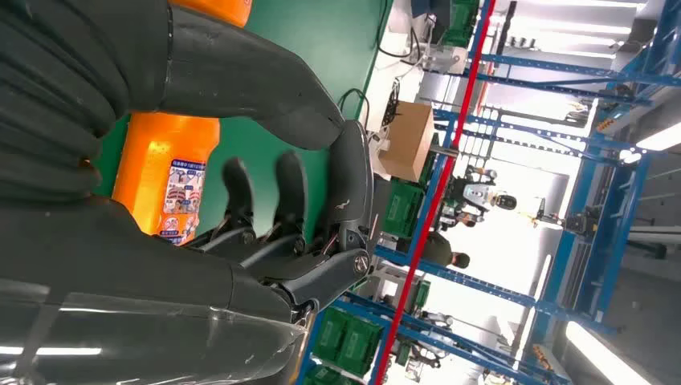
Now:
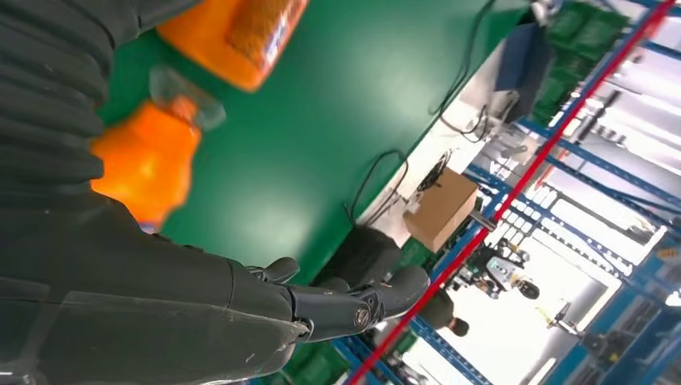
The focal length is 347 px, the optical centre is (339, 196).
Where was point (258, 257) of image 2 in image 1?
hidden
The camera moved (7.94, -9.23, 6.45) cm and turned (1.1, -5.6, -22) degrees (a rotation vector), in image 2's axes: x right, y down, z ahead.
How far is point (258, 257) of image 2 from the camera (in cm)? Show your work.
Match in image 1: hidden, so can't triangulate
Estimated depth: about 60.9 cm
